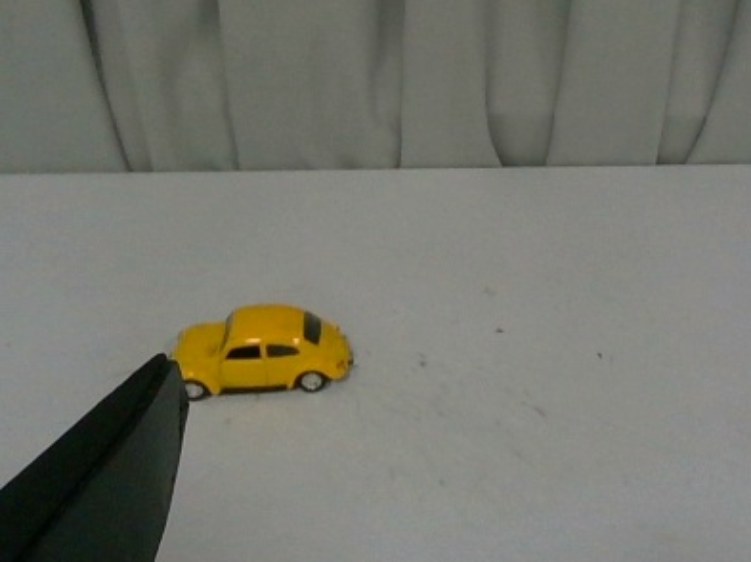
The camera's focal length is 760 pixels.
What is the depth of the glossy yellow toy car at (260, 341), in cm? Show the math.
True size ≈ 4.4 cm
Endpoints: (258, 307), (265, 389)
Size in the image = √((265 - 258)² + (389 - 307)²) = 82 px
Depth = focal length · true size / size in the image = 760 · 4.4 / 82 = 40.8 cm
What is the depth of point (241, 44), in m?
0.581
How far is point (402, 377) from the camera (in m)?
0.436
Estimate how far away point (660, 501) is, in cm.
36.7
